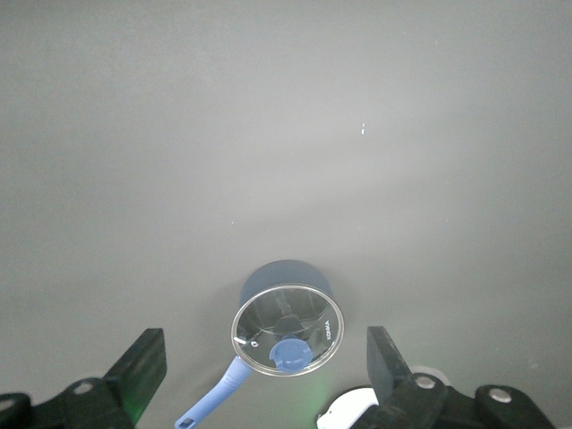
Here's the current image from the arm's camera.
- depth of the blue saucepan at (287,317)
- about 54.1cm
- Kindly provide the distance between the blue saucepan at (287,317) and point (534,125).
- about 47.8cm
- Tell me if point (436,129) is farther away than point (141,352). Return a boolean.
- true
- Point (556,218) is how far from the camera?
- about 58.2cm
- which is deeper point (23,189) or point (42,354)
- point (42,354)
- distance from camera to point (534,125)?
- about 51.9cm
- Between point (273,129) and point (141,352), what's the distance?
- about 40.7cm
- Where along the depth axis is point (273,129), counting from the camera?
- about 49.4cm
